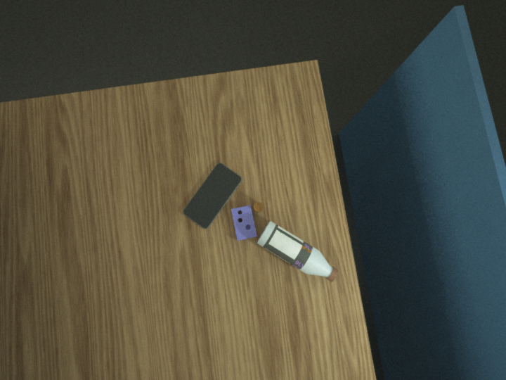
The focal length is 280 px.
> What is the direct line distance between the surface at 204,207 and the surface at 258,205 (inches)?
4.9
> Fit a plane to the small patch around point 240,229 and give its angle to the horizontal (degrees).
0
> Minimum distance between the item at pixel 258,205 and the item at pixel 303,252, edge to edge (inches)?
1.1
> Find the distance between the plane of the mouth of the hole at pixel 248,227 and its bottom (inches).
0.3
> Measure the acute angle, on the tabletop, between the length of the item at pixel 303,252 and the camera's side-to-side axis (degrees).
31
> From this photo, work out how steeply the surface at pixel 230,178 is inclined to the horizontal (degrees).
0
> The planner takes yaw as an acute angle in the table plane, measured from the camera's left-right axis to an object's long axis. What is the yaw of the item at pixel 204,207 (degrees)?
55
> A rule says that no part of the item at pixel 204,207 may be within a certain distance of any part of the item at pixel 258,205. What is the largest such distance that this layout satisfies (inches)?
2.2
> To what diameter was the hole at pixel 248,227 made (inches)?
0.5
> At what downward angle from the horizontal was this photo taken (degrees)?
83
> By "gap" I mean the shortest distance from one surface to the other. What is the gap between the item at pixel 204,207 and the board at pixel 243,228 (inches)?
0.7
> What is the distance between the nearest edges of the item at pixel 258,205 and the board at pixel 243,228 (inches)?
0.2
